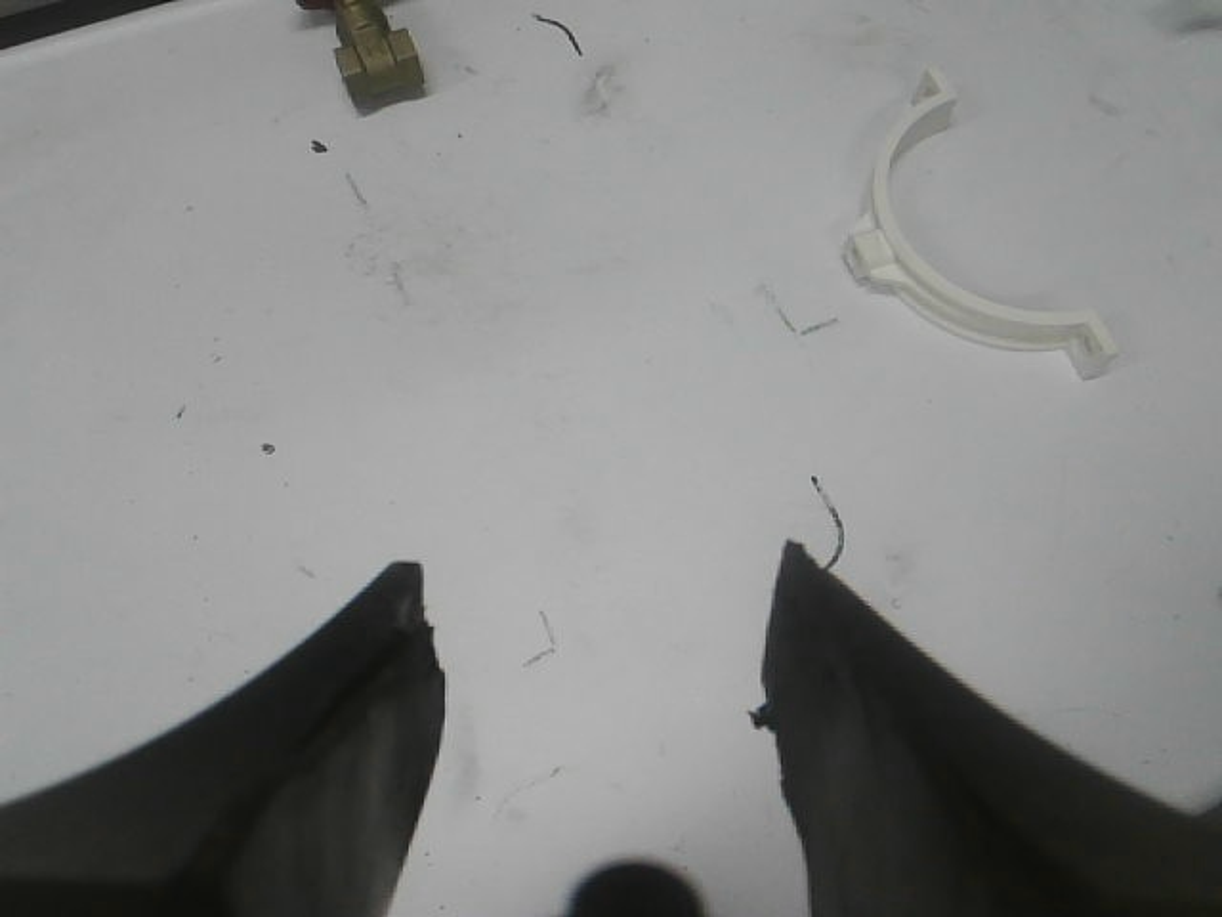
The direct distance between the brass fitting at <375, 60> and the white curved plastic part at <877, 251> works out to 22.8 cm.
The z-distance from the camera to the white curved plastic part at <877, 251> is 37.3 cm.
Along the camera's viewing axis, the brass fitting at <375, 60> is 40.7 cm out.
